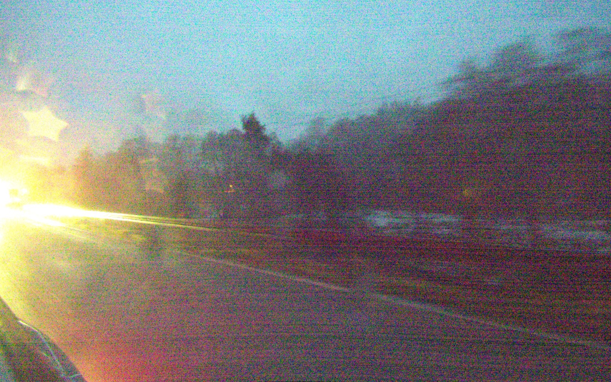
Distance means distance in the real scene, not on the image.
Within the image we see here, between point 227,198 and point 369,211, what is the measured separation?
155 feet

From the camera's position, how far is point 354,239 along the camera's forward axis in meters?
38.6

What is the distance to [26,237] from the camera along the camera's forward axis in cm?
1253

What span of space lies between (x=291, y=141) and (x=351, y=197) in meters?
15.4

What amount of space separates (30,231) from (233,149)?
172 feet

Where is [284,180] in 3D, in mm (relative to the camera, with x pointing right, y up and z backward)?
(-2196, 1181, -43529)

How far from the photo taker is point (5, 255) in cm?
841

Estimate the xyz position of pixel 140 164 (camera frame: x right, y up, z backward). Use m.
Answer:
(-38.52, 5.92, -76.25)

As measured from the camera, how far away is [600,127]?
21.0m

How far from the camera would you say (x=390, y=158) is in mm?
43651

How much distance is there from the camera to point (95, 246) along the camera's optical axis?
9.99 metres

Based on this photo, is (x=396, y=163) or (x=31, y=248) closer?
(x=31, y=248)

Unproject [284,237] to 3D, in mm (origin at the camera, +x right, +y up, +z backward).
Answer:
(-2516, -7317, -50568)

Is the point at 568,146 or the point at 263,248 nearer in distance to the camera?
the point at 568,146

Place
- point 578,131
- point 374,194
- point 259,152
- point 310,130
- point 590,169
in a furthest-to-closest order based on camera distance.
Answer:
point 259,152 → point 310,130 → point 374,194 → point 578,131 → point 590,169

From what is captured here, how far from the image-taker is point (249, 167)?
65.2 m

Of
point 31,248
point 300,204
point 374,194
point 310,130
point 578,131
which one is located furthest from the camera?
point 300,204

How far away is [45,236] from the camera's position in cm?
1287

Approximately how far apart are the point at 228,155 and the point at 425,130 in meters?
46.7

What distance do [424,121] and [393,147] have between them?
9072mm

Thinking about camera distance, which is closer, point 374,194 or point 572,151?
point 572,151

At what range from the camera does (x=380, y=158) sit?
1621 inches

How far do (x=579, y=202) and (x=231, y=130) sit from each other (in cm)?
5767
